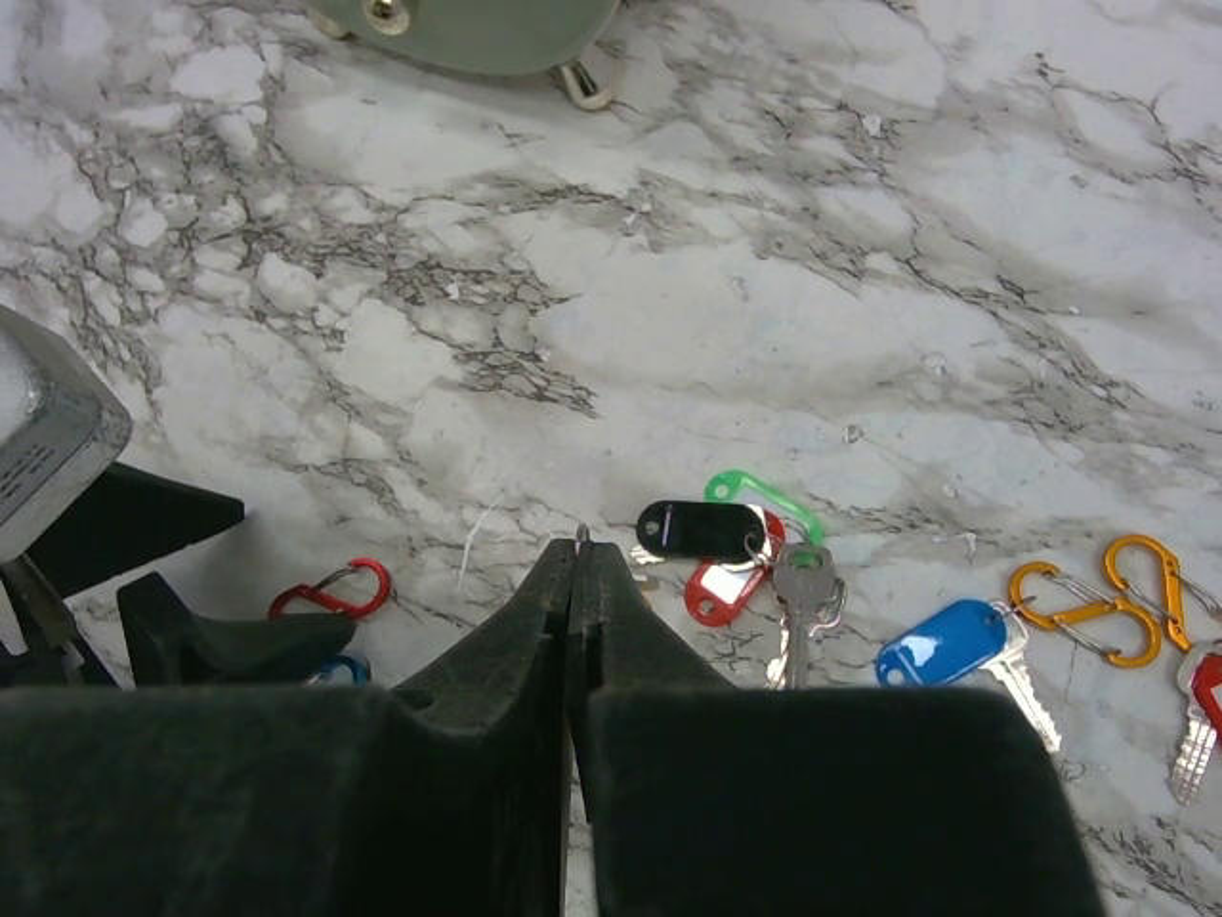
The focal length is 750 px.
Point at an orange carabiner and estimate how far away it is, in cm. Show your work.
Position in the image: (1100, 602)
Edge pixels: (1073, 638), (1096, 591)
Span in the image = √((1096 - 1073)² + (638 - 591)²) = 52 px
True span ≈ 1.9 cm
Depth = focal length · true span / span in the image = 750 · 1.9 / 52 = 27.4 cm
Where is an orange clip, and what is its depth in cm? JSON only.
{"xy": [312, 593], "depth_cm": 30.2}
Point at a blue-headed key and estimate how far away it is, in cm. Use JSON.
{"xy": [961, 639], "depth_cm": 26.3}
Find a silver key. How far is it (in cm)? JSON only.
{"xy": [1007, 667], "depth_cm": 26.0}
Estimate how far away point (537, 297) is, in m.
0.333
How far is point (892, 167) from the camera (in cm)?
33.1
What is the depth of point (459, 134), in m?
0.368
